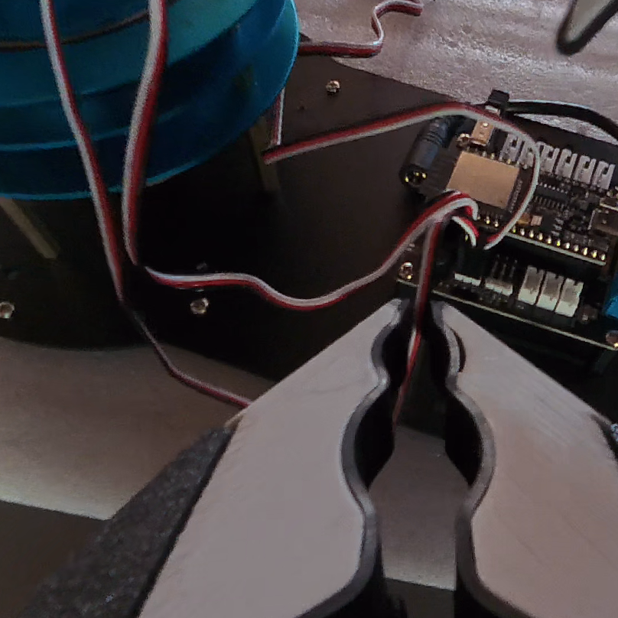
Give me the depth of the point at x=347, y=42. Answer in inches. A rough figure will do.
~10 inches

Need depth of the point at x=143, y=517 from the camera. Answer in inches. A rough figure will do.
~3 inches

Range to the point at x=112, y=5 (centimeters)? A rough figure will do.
~16 centimeters

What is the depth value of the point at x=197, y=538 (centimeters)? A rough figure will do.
~8 centimeters

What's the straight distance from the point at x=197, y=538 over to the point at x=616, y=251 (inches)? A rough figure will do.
~6 inches

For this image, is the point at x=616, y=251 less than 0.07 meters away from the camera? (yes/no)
no

